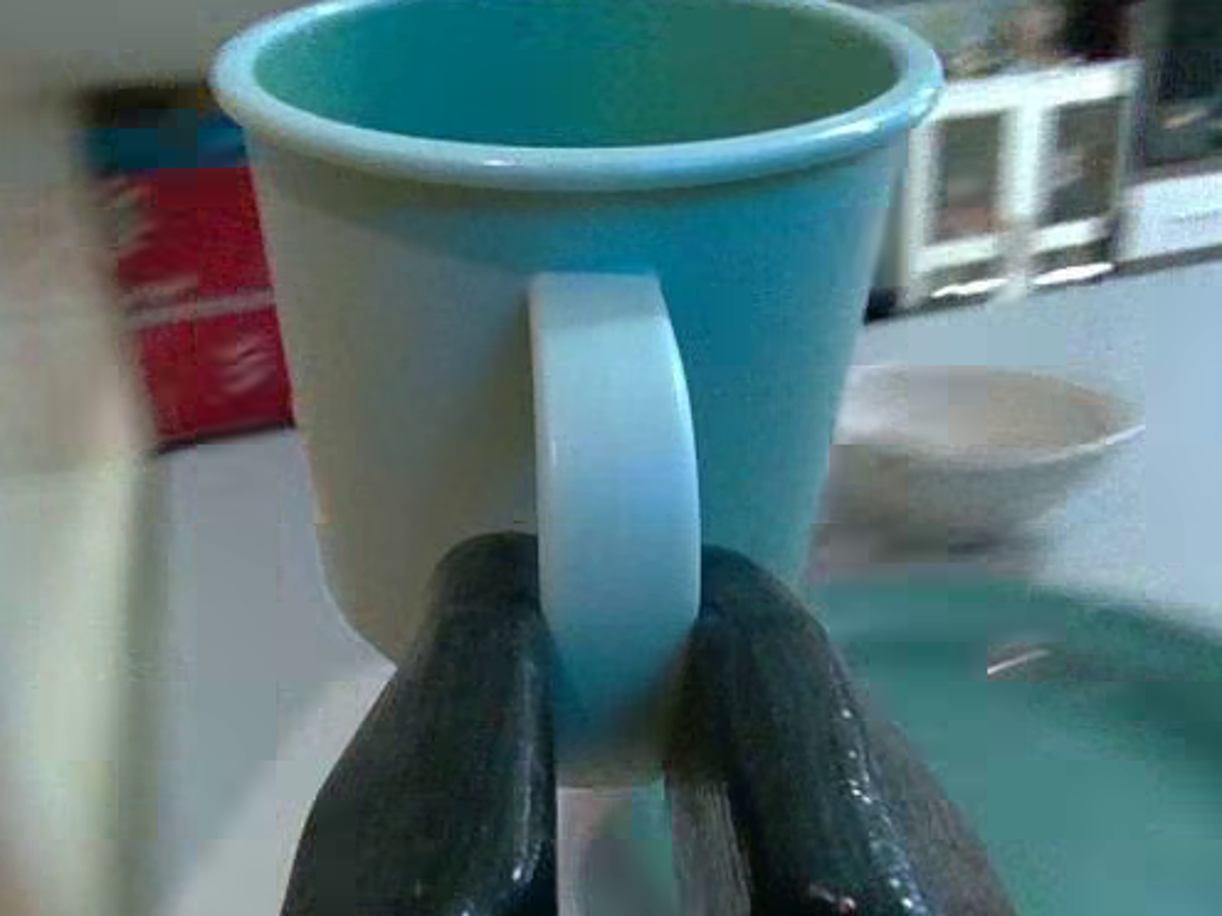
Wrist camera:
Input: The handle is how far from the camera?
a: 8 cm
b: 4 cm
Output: a
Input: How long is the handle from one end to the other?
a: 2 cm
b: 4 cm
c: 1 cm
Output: b
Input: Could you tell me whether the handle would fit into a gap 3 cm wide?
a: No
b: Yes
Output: b
